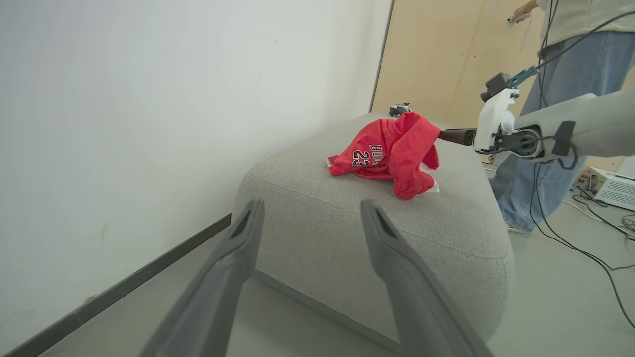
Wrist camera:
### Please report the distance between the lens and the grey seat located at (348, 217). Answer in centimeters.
about 44.0cm

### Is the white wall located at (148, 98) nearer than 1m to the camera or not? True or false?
true

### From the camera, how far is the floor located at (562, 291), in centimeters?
about 75.6cm

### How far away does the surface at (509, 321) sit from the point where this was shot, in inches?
about 25.0in

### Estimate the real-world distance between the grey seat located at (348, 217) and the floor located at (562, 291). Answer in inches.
about 34.4in

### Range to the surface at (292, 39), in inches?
about 35.0in

